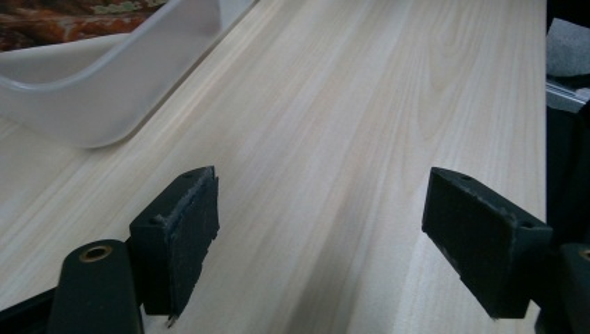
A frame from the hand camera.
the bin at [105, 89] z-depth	121 millimeters
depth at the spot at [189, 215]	73 millimeters
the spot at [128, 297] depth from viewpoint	51 millimeters
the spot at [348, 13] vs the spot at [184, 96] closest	the spot at [184, 96]
